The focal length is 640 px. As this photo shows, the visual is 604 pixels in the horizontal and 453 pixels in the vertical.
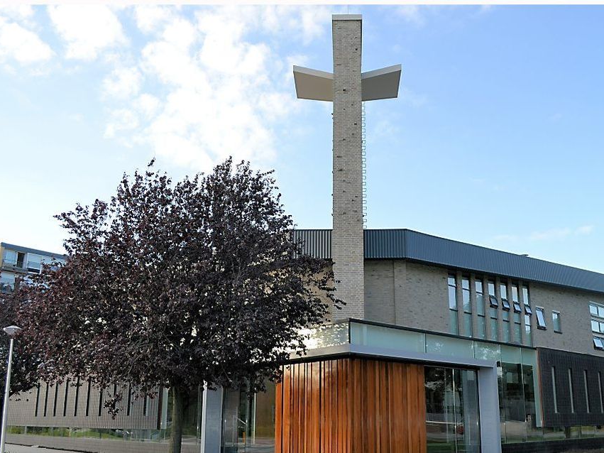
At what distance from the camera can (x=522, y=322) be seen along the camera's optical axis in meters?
27.5

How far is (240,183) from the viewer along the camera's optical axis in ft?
55.2

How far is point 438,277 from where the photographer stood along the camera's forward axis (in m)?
24.9

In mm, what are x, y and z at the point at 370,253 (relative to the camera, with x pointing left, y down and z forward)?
(-2528, 986, 23549)

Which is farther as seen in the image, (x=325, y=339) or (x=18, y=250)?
(x=18, y=250)

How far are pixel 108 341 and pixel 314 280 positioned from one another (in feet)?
17.8

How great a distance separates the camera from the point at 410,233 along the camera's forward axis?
23898 millimetres

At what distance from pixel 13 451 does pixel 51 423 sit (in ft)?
7.10

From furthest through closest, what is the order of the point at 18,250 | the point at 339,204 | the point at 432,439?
the point at 18,250 → the point at 339,204 → the point at 432,439

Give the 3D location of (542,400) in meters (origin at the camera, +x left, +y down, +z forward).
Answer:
(-8.47, 6.11, 22.14)

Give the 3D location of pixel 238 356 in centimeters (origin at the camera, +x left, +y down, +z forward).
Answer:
(149, 304, 1495)

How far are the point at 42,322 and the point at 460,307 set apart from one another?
1602 centimetres

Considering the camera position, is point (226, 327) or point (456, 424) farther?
point (456, 424)

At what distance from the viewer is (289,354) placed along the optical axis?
52.8 feet

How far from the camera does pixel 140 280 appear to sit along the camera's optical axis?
1530cm

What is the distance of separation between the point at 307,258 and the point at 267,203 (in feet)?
5.98

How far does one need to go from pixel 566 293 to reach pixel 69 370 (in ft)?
76.2

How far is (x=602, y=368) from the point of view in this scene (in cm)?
2602

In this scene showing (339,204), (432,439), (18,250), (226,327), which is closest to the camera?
(226,327)

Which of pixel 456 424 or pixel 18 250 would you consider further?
pixel 18 250

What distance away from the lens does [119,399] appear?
15845mm

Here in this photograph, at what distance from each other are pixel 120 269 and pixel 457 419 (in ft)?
35.7

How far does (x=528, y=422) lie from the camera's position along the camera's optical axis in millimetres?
21360
